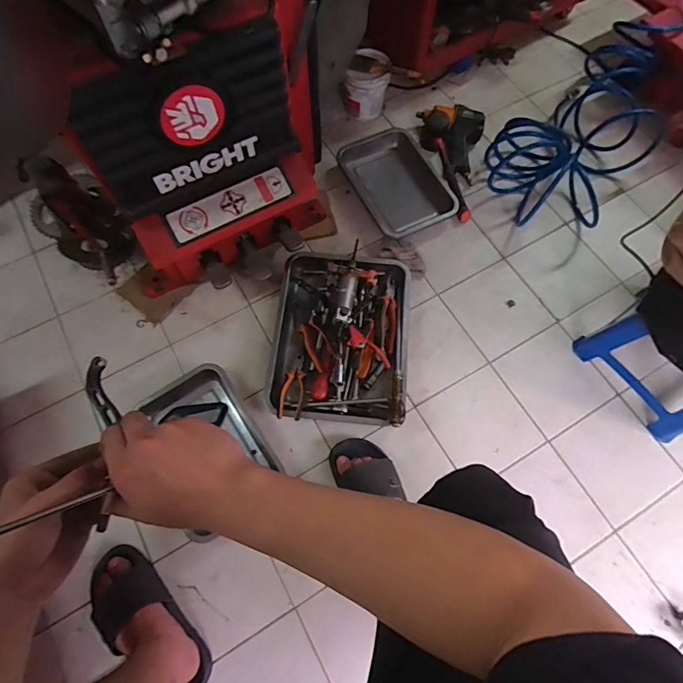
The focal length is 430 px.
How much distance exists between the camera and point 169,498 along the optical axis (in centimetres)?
33.8

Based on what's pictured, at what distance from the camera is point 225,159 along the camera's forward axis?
2.489ft

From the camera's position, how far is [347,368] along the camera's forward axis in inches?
36.19

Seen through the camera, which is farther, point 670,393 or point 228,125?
point 670,393

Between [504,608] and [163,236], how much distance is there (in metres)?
0.76

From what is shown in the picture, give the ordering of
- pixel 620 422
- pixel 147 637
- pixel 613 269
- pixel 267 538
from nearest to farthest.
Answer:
pixel 267 538 < pixel 147 637 < pixel 620 422 < pixel 613 269

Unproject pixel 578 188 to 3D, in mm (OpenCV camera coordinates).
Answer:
(623, -404, 1132)

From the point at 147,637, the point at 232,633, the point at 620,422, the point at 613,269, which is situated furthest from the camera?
the point at 613,269

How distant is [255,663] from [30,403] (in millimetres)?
697

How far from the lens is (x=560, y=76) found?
1.35m

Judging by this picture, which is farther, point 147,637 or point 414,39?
point 414,39

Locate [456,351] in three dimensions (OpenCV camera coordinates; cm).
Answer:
(26.3, 2.3, 98.7)

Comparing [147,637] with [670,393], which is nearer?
[147,637]

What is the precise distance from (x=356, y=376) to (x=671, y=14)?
1323 millimetres

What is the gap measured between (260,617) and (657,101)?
6.000 feet

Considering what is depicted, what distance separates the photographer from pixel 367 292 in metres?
1.01

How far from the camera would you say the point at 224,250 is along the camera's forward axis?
992 millimetres

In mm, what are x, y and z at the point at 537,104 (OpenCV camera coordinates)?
(615, -742, 1349)

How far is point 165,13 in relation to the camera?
0.47 m

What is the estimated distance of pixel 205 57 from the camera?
57.5cm

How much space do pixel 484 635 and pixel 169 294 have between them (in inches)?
37.87

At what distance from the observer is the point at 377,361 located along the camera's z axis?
955 millimetres

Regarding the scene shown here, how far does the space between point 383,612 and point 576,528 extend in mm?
735
